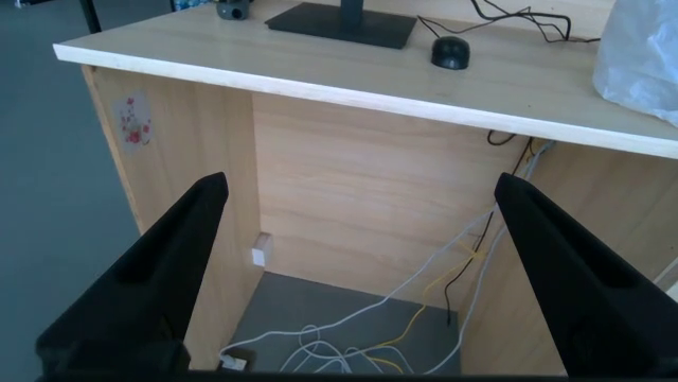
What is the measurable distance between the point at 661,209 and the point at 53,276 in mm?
1699

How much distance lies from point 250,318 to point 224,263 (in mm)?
307

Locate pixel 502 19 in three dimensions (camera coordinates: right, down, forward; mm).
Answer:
(319, -350, 659)

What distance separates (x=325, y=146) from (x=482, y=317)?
2.163 ft

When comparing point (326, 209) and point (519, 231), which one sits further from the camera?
point (326, 209)

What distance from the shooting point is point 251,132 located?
936 millimetres

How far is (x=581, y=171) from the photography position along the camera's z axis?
64.7cm

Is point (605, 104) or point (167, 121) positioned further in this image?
point (167, 121)

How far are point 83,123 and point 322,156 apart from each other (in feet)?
5.50

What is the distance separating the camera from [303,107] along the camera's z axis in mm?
889

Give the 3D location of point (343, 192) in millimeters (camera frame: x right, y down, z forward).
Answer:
(21, -26, 1026)

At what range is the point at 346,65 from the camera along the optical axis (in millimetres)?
432

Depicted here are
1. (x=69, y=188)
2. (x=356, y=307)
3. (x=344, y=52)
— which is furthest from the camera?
(x=69, y=188)

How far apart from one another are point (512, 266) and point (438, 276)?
1.062 ft

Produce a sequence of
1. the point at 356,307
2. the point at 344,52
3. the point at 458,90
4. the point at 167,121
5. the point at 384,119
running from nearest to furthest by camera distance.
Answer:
the point at 458,90 < the point at 344,52 < the point at 167,121 < the point at 384,119 < the point at 356,307

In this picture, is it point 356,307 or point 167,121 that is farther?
point 356,307

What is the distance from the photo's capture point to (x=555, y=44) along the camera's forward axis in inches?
24.36

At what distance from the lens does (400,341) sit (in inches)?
45.05

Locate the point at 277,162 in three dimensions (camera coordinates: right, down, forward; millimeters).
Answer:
(-172, -111, 1004)

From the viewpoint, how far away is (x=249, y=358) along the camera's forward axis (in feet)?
3.58

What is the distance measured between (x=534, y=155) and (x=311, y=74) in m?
0.65

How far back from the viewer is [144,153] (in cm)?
56.9

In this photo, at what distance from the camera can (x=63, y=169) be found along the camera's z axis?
1660 millimetres
